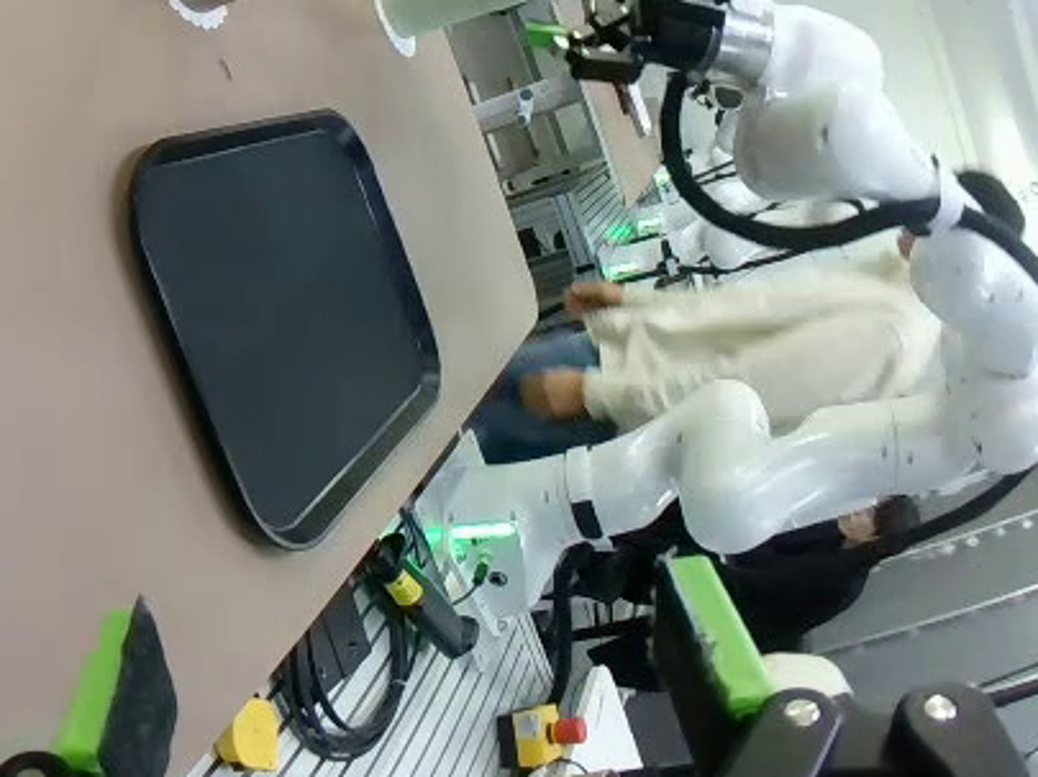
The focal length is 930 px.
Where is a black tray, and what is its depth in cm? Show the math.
Location: (265, 239)
Opposite edges: (225, 132), (356, 490)
Size in pixels = sqrt((356 - 225)**2 + (490 - 132)**2) = 381 px
Real size ~ 26.2 cm
Depth = focal length * real size / size in pixels = 930 * 26.2 / 381 = 64.0 cm
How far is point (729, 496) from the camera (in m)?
0.93
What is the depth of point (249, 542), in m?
0.52
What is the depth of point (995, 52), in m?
3.73
